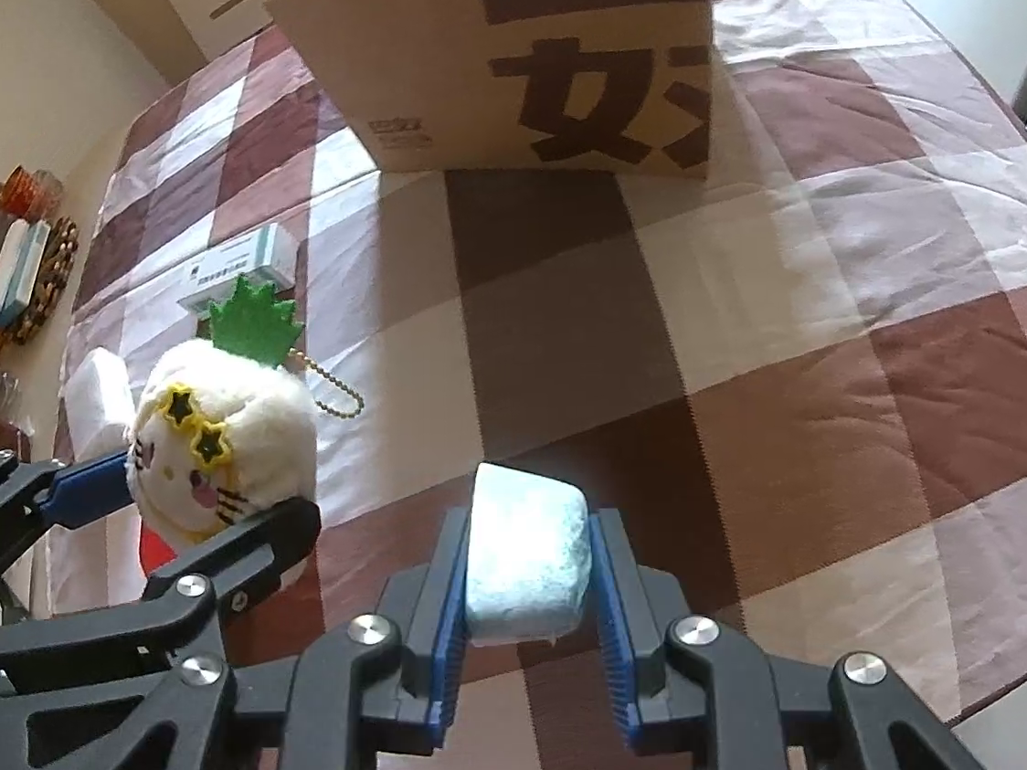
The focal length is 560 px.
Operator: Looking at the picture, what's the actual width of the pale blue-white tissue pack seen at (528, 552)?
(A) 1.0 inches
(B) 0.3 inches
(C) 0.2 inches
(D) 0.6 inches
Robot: A
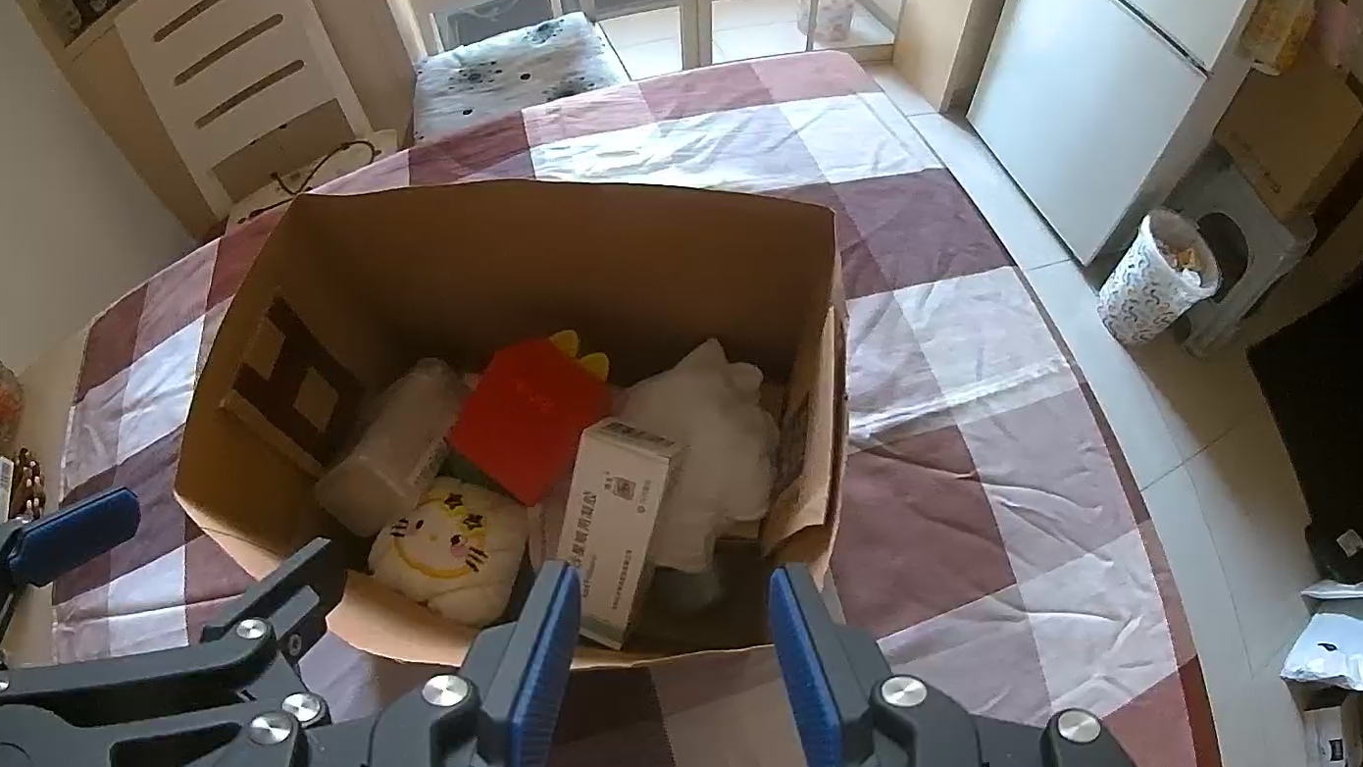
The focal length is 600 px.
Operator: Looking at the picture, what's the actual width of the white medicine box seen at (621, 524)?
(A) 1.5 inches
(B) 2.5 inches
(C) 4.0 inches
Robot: A
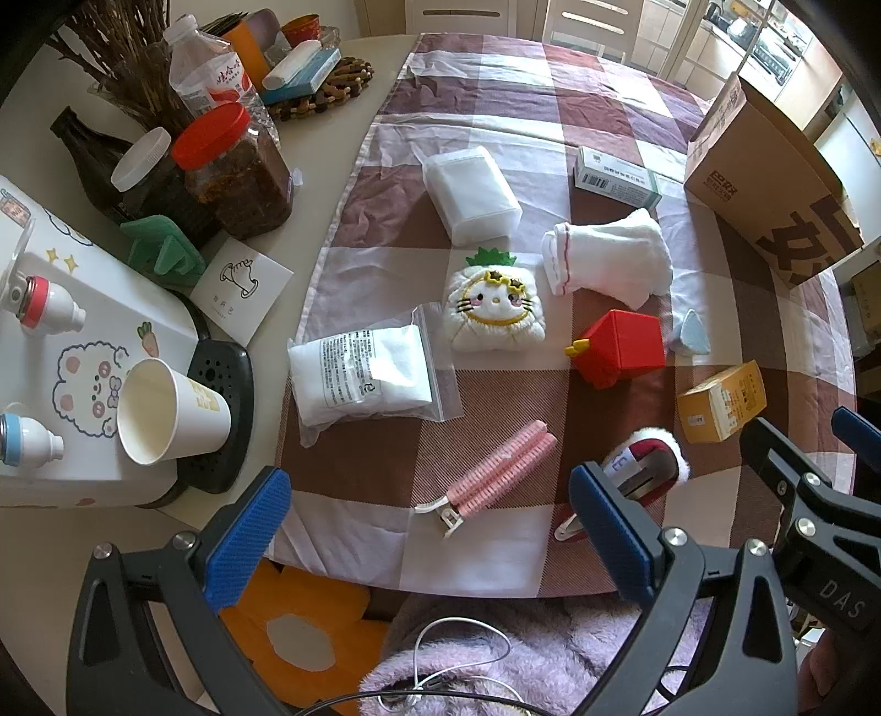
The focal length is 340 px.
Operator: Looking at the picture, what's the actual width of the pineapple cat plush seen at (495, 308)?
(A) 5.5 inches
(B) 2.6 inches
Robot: B
